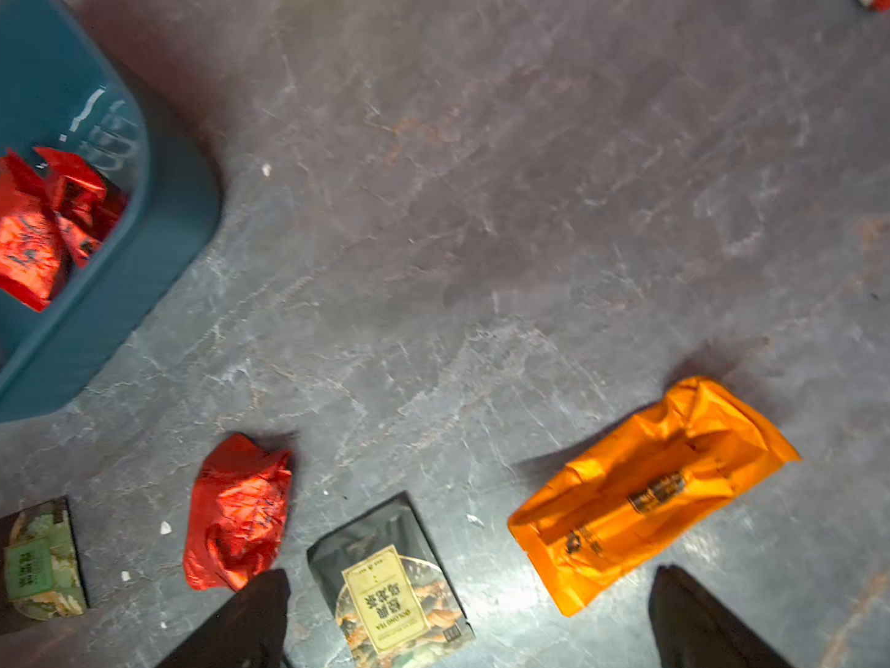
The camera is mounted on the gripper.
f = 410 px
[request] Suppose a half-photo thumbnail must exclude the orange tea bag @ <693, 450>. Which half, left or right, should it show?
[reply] left
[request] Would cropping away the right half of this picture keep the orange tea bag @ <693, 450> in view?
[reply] no
